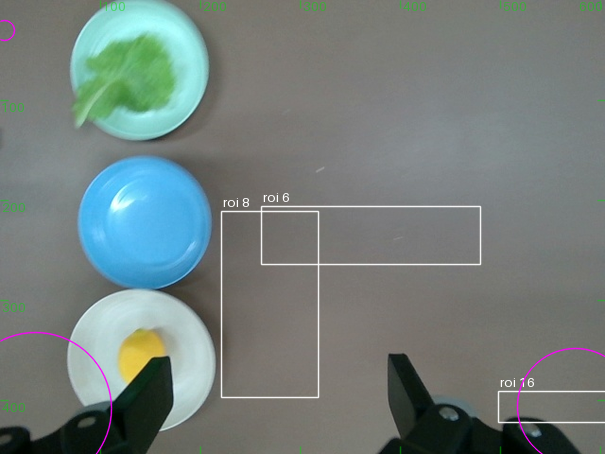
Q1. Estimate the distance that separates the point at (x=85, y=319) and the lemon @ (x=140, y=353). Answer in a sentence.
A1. A straight line from the point at (x=85, y=319) to the lemon @ (x=140, y=353) would be 10.7 cm long.

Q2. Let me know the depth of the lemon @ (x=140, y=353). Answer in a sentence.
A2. The camera is separated from the lemon @ (x=140, y=353) by 52.8 cm.

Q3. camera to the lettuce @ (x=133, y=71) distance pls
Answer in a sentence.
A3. The scene depth at the lettuce @ (x=133, y=71) is 51.1 cm.

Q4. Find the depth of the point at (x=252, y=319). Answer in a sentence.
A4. The point at (x=252, y=319) appears at a camera distance of 57.3 cm.

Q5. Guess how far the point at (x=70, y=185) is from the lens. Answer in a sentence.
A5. In this image, the depth of the point at (x=70, y=185) is roughly 56.4 cm.

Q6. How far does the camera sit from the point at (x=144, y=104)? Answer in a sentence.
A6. The estimated depth of the point at (x=144, y=104) from the camera is 53.0 cm.

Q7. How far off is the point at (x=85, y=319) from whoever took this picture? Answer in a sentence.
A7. Along the camera's viewing axis, the point at (x=85, y=319) is 55.3 cm out.

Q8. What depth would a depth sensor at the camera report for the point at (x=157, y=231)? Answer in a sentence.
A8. In this image, the depth of the point at (x=157, y=231) is roughly 56.0 cm.

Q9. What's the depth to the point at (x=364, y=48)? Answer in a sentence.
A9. As far as I can tell, the point at (x=364, y=48) is 54.0 cm from the camera.

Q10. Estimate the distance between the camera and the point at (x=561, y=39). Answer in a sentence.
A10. The photo places the point at (x=561, y=39) at a depth of 53.4 cm.

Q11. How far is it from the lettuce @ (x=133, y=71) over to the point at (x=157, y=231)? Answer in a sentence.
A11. The direct distance between the lettuce @ (x=133, y=71) and the point at (x=157, y=231) works out to 23.1 cm.

